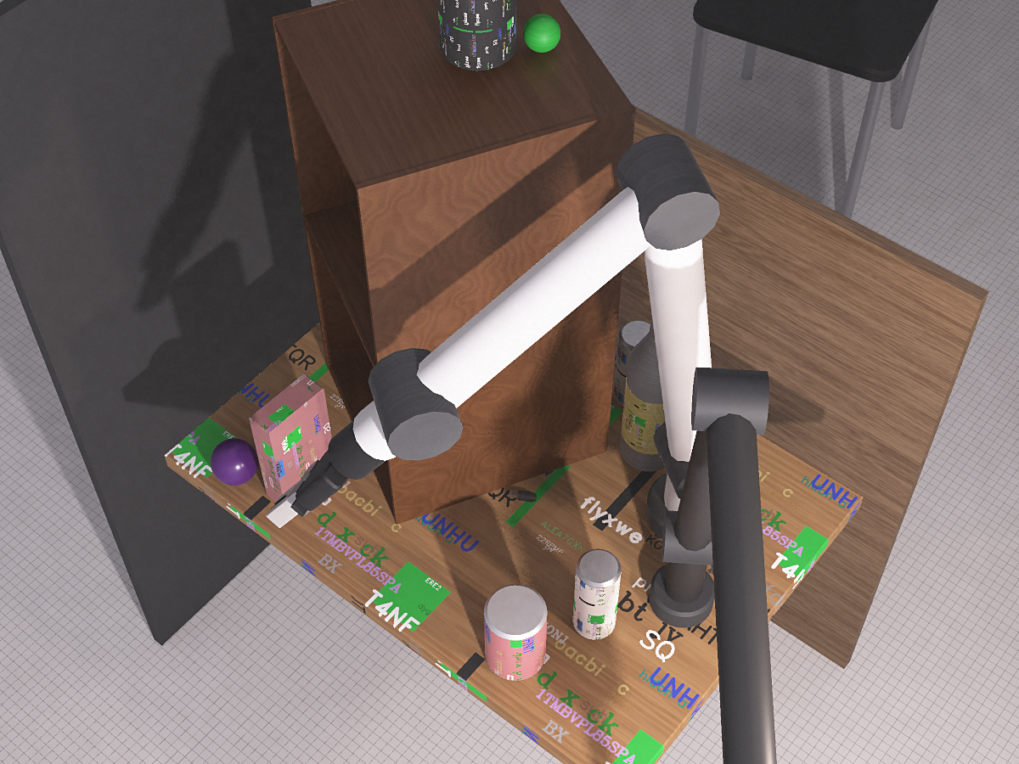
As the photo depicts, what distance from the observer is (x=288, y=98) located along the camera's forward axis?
5.631 feet

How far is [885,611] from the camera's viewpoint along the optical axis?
8.955 ft

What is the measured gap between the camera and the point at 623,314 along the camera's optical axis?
7.893 feet

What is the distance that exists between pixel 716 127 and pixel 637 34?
0.38 metres

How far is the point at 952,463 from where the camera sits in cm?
293.3

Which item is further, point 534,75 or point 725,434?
point 534,75

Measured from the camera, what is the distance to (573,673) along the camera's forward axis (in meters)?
1.81

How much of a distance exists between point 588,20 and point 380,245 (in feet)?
7.82

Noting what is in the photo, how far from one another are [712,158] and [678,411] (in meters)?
0.47

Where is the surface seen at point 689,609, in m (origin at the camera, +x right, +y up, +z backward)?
(0.221, -0.278, -1.829)

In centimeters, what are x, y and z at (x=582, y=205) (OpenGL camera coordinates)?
(8.0, 19.1, -162.0)

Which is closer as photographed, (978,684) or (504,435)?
(504,435)

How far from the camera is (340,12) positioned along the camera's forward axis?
64.46 inches

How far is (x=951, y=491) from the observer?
289.1 centimetres

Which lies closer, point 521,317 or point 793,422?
point 521,317

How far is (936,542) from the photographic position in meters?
2.82

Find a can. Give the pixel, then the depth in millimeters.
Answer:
(515, 631), 1726 millimeters

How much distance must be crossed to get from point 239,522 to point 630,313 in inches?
32.43

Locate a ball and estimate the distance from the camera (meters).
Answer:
[234, 462], 1.940 meters
